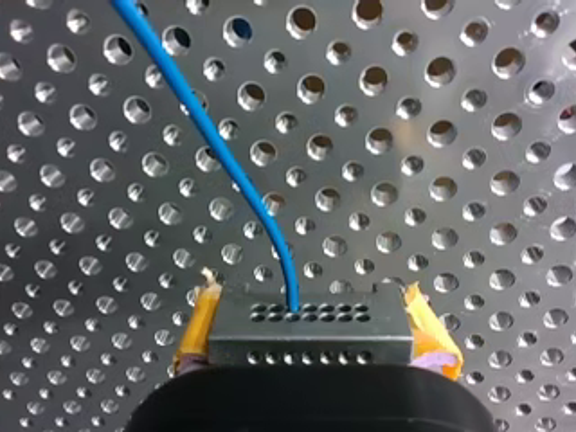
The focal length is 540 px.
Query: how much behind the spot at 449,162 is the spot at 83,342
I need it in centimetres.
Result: 6.5 cm
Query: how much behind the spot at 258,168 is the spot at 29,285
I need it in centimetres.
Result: 4.2 cm
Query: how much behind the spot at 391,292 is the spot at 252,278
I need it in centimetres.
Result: 9.3 cm
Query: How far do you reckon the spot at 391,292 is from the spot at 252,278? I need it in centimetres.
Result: 10.1 cm
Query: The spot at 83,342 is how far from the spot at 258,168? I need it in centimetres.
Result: 12.4 cm
